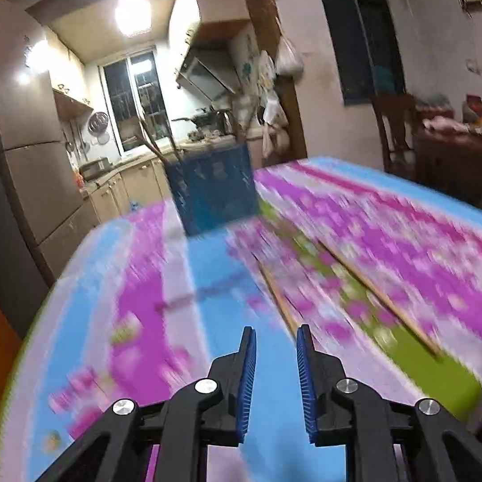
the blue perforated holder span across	14.5 centimeters
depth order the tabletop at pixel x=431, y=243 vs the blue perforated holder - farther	the blue perforated holder
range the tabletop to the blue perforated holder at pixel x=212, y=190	35.3 centimeters
